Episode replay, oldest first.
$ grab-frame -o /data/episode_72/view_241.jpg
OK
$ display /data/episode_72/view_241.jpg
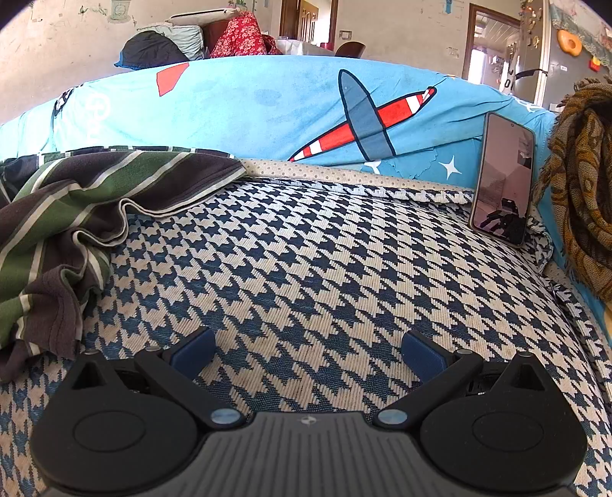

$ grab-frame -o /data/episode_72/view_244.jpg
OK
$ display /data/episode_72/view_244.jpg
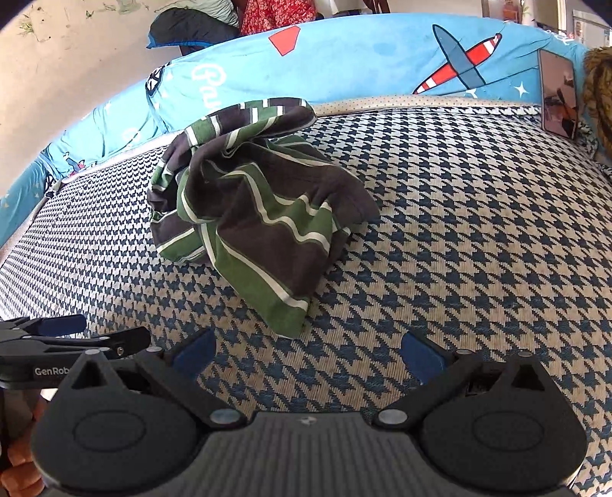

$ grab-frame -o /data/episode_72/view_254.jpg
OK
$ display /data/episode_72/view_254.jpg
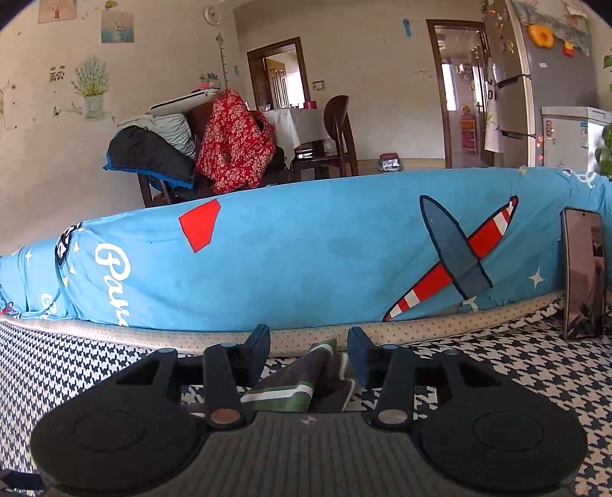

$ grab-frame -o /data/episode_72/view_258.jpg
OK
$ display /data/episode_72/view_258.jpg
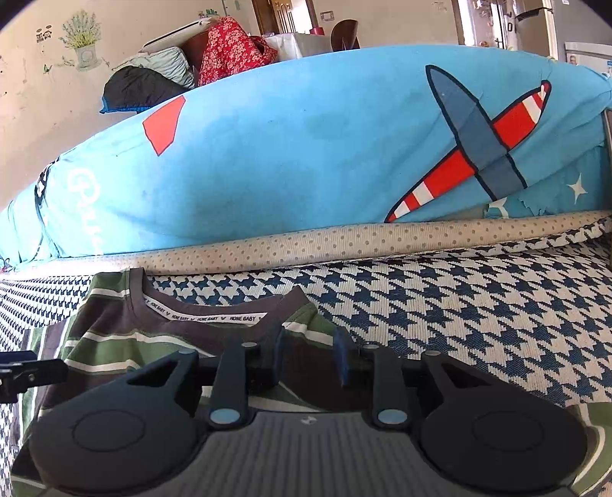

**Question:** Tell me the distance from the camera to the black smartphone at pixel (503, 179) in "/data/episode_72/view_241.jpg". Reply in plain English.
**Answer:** The image puts the black smartphone at pixel (503, 179) in "/data/episode_72/view_241.jpg" at a depth of 27 cm.

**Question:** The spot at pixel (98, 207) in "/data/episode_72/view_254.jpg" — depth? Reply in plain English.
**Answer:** The spot at pixel (98, 207) in "/data/episode_72/view_254.jpg" appears at a camera distance of 132 cm.

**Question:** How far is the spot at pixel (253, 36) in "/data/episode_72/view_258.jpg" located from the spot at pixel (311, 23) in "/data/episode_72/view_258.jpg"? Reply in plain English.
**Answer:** The distance separating the spot at pixel (253, 36) in "/data/episode_72/view_258.jpg" and the spot at pixel (311, 23) in "/data/episode_72/view_258.jpg" is roughly 291 cm.

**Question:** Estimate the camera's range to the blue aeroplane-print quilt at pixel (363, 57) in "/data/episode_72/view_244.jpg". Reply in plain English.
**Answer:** The distance between the camera and the blue aeroplane-print quilt at pixel (363, 57) in "/data/episode_72/view_244.jpg" comes out to 38 cm.

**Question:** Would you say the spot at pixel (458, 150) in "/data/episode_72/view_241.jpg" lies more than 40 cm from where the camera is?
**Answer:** No

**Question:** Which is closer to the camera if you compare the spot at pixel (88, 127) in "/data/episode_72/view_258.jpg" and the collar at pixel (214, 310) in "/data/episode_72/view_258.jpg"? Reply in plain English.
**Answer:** Of the two, the spot at pixel (88, 127) in "/data/episode_72/view_258.jpg" and the collar at pixel (214, 310) in "/data/episode_72/view_258.jpg", the one nearest the camera is the collar at pixel (214, 310) in "/data/episode_72/view_258.jpg".

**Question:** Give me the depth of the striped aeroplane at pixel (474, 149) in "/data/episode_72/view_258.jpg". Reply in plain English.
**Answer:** From the lens, the striped aeroplane at pixel (474, 149) in "/data/episode_72/view_258.jpg" is about 19 cm away.

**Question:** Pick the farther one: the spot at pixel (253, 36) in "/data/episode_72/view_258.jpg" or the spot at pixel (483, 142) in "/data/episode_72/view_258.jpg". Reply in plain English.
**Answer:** Of the two, the spot at pixel (253, 36) in "/data/episode_72/view_258.jpg" and the spot at pixel (483, 142) in "/data/episode_72/view_258.jpg", the farther is the spot at pixel (253, 36) in "/data/episode_72/view_258.jpg".

